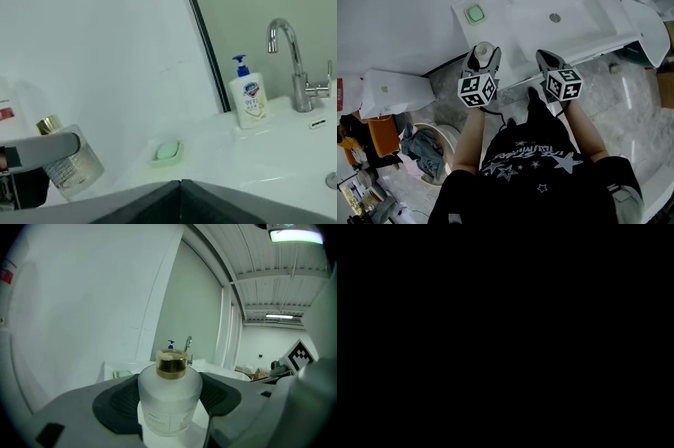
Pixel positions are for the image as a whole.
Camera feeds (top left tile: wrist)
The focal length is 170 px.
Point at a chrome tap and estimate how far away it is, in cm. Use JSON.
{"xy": [302, 92], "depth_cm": 41.2}
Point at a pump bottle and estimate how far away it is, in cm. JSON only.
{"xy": [248, 94], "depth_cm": 42.7}
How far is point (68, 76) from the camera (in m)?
0.667
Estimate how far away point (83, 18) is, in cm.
59.3
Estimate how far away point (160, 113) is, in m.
0.589
